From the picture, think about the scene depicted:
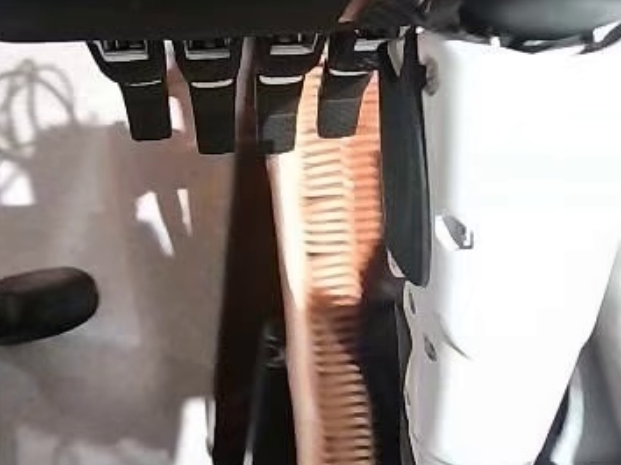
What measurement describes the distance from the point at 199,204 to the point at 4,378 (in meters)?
0.236

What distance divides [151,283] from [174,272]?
0.024 metres

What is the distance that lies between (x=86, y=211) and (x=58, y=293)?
0.273 ft

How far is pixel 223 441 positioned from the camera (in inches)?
20.31

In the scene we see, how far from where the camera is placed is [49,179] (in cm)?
50.2

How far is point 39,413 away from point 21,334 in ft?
0.273

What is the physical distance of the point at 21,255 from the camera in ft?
1.613

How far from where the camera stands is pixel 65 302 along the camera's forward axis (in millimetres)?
481

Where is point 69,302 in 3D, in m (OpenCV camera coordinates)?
(-0.212, 0.062, 0.482)

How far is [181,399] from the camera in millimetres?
545

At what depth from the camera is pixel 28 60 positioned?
1.635ft

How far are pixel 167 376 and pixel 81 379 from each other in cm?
7.9

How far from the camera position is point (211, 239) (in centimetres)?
55.9

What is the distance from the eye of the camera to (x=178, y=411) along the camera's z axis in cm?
54.4

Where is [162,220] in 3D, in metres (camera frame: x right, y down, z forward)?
(-0.145, -0.012, 0.541)

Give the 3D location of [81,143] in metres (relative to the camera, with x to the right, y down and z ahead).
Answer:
(-0.219, -0.085, 0.514)

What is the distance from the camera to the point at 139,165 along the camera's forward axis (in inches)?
21.04

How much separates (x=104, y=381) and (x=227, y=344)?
0.183 m
